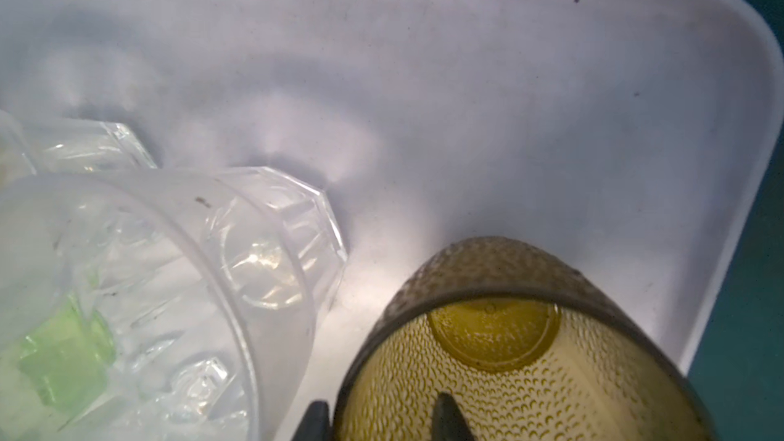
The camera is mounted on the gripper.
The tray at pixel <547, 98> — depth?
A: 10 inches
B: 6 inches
B: 6 inches
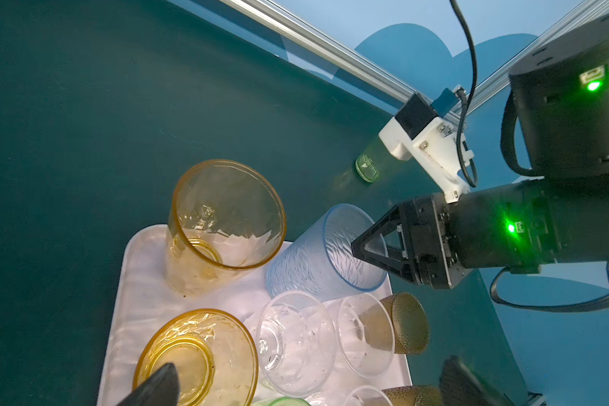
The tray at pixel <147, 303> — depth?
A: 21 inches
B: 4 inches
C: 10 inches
C: 10 inches
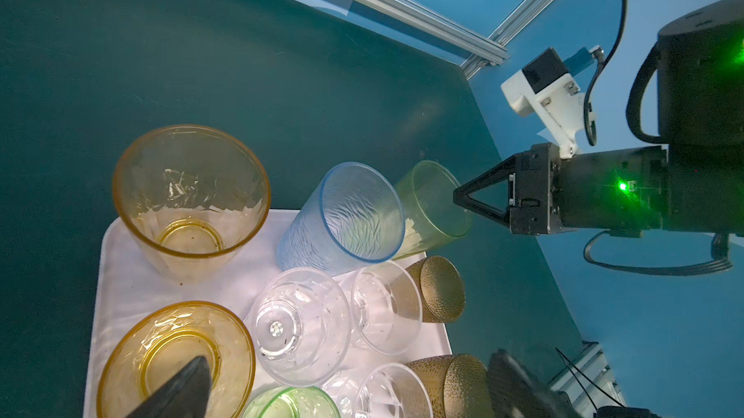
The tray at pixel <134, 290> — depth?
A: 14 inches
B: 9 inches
B: 9 inches
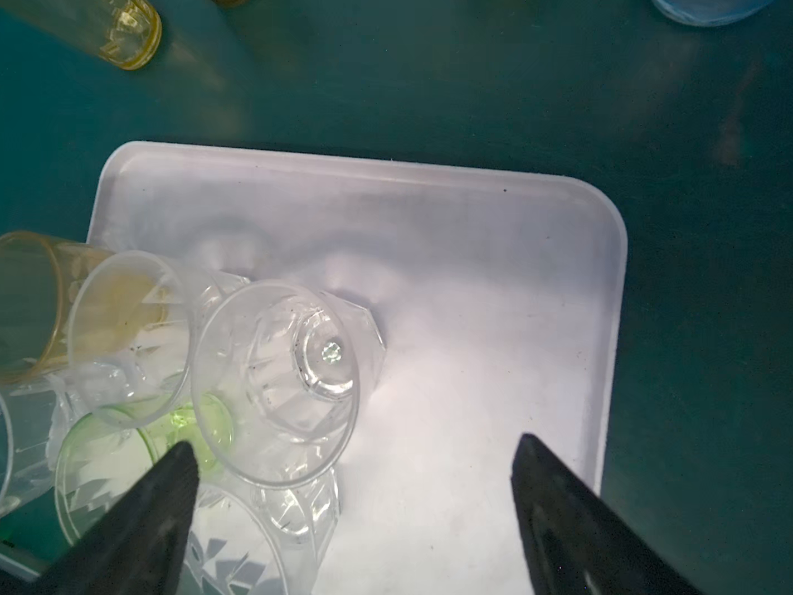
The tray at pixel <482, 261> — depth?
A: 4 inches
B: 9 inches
B: 9 inches
